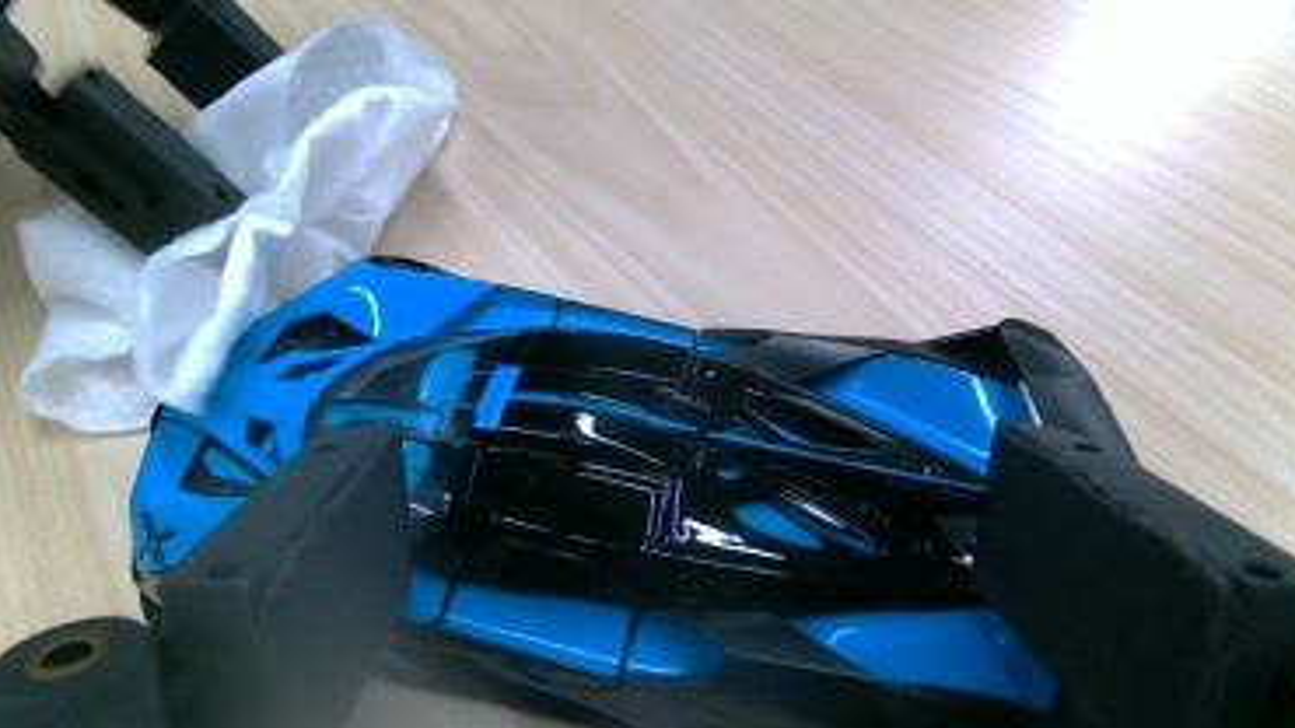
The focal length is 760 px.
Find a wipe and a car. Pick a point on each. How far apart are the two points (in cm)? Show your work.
Wipe: at (323, 131), depth: about 14.8 cm
Car: at (694, 491), depth: about 9.9 cm
Difference in the image plane: about 9.4 cm
Depth difference = 14.8 - 9.9 = 4.9 cm
Straight-line distance = sqrt(difference in the image plane^2 + depth difference^2) = sqrt(9.4^2 + 4.9^2) = 10.6 cm
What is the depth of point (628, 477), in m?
0.10
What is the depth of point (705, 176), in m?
0.20
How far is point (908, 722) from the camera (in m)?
0.09
